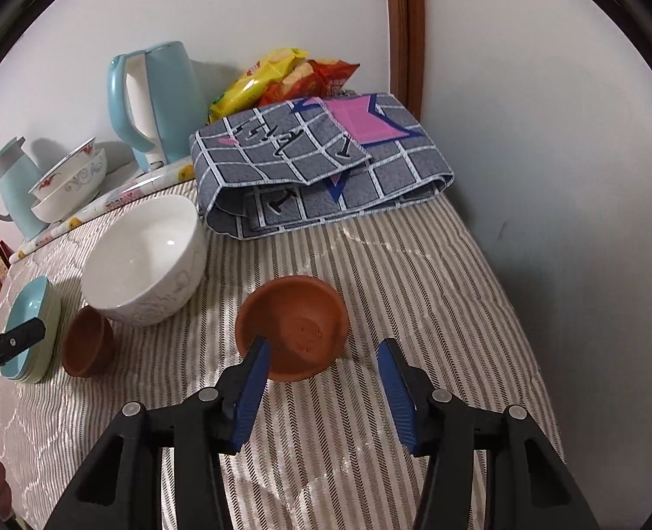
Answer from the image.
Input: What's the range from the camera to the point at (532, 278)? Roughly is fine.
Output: It's 27 centimetres away.
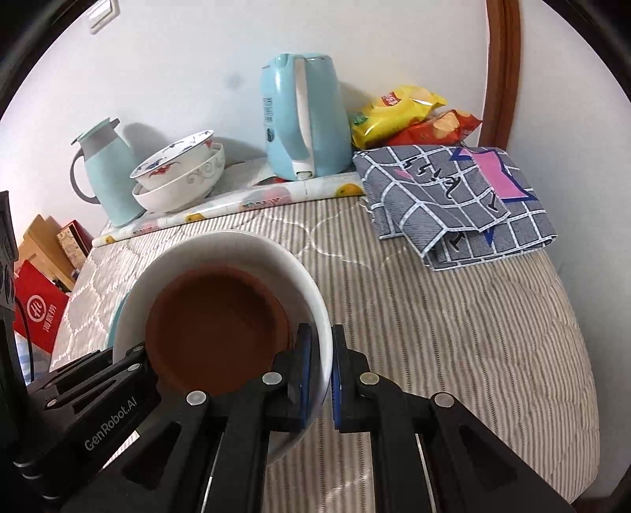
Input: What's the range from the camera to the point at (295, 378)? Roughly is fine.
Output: It's 8 centimetres away.
